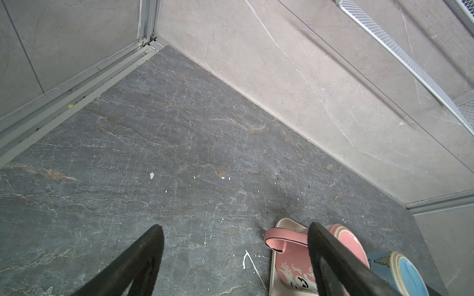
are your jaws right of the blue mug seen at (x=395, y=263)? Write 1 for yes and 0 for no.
0

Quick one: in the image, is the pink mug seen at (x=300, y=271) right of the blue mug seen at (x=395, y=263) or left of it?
Left

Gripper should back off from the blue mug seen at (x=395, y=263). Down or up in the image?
Up

